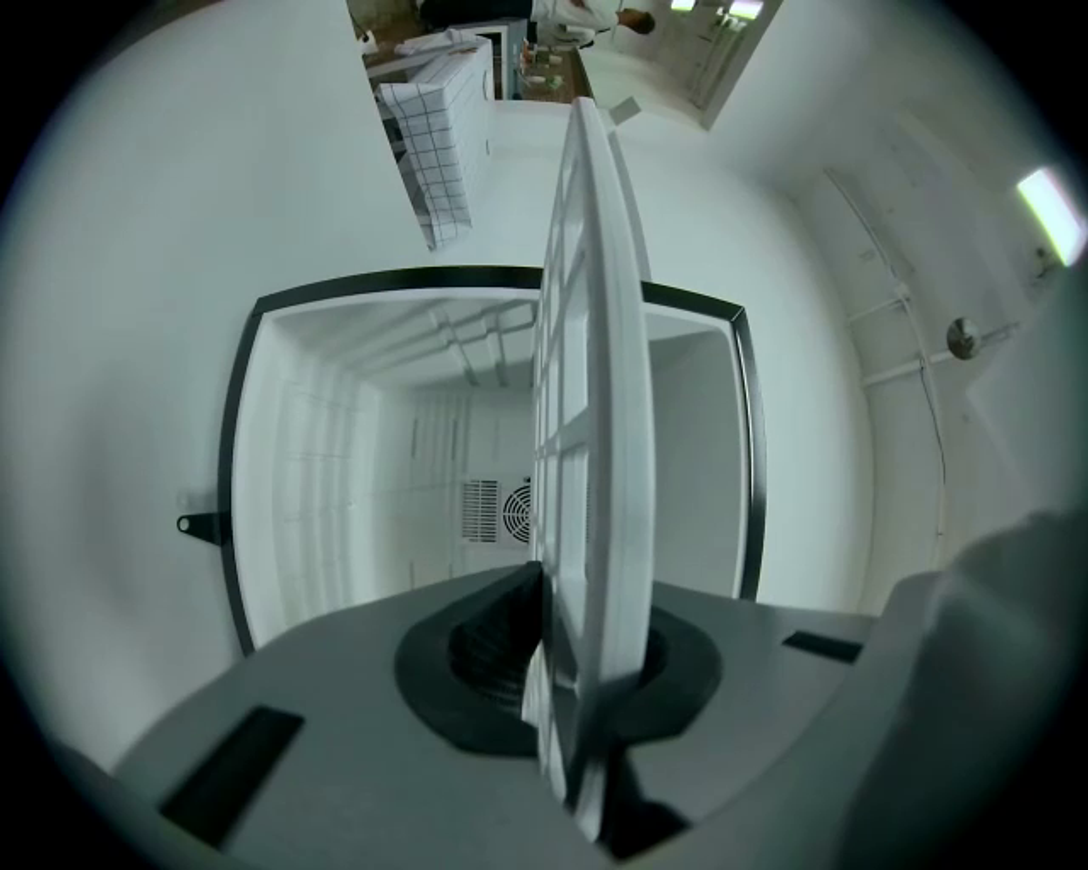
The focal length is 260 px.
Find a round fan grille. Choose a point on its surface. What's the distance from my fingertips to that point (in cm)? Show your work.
Where the fingertips would meet: pixel (562, 553), depth ~ 11.0 cm
Round fan grille: pixel (515, 512), depth ~ 34.9 cm
Forward = object depth - fingertip depth = 34.9 - 11.0 = 23.9 cm
Right of the fingertips ~ -4.8 cm
Down from the fingertips ~ 5.4 cm
Straight-line distance = sqrt(forward**2 + right**2 + down**2) = sqrt(23.9**2 + (-4.8)**2 + 5.4**2) = 25.0 cm
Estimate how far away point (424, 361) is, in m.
0.27
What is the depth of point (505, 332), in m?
0.22
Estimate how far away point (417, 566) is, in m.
0.33
